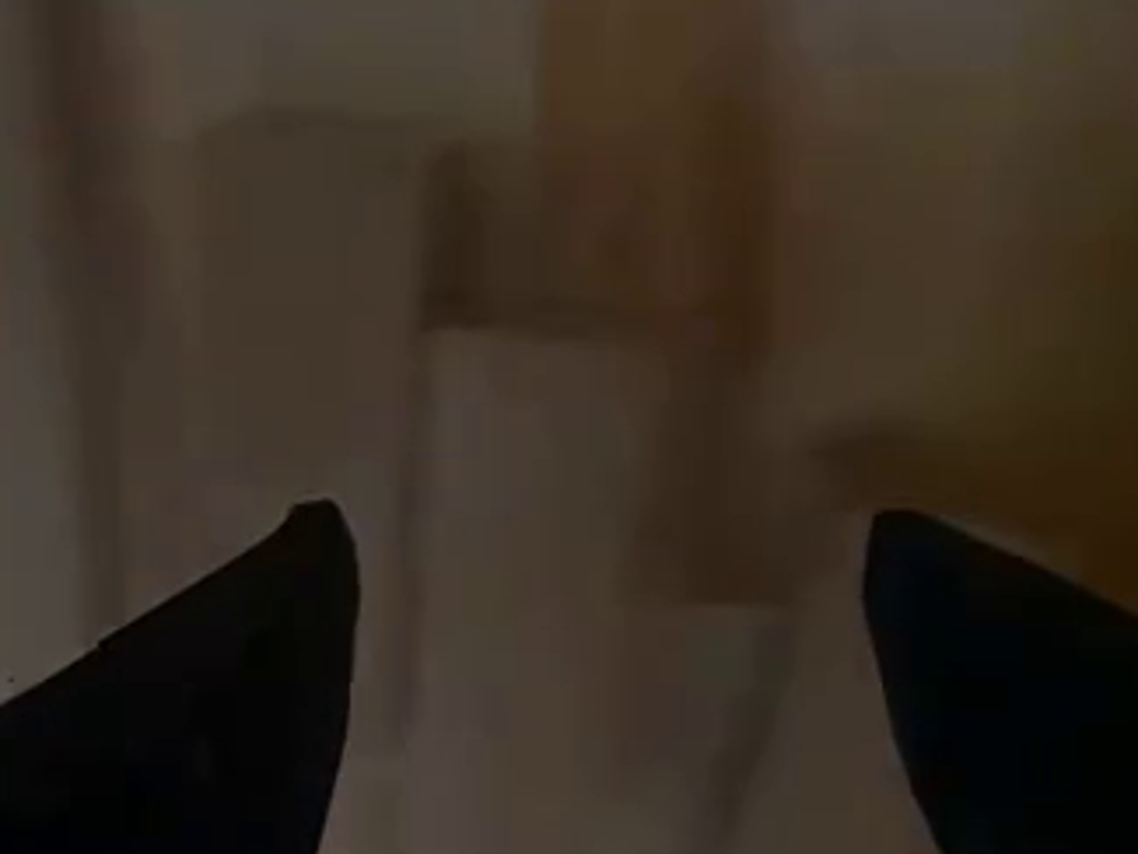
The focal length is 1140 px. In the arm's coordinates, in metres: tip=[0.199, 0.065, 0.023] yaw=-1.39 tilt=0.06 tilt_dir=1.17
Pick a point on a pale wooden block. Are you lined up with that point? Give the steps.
Pale wooden block: pixel (544, 407)
Spot straight below the gripper: (621, 447)
Error right in the picture ≈ -0.009 m
Error up in the picture ≈ 0.005 m
Picture right, in the arm's axes = (cos(yaw), sin(yaw)) = (cos(-1.39), sin(-1.39)) = (0.180, -0.984)
Picture up, in the arm's axes = (-sin(yaw), cos(yaw)) = (0.984, 0.180)
Move = error right * picture right + error up * picture up = -0.009 * (0.180, -0.984) + 0.005 * (0.984, 0.180) = (0.003, 0.010) m
Goal = tip + move = (0.199, 0.065) + (0.003, 0.010) = (0.202, 0.075) m
Distance to move = sqrt(0.003^2 + 0.010^2) = 0.010 m
Lined up (within 0.02 m)? 0.010 < 0.02, so yes
